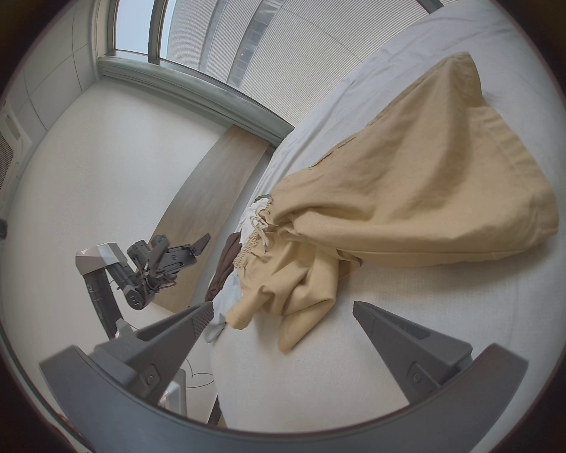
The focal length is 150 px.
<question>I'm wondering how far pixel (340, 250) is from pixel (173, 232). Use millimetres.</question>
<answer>approx. 1027 millimetres</answer>
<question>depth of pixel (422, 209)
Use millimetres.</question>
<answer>approx. 89 millimetres</answer>
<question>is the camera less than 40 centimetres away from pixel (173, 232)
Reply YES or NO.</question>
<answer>NO</answer>
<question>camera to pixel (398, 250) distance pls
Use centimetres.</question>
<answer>approx. 8.6 centimetres</answer>
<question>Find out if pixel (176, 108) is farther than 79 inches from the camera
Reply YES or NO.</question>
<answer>NO</answer>
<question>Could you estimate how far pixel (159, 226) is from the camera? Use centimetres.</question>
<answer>approx. 81.0 centimetres</answer>
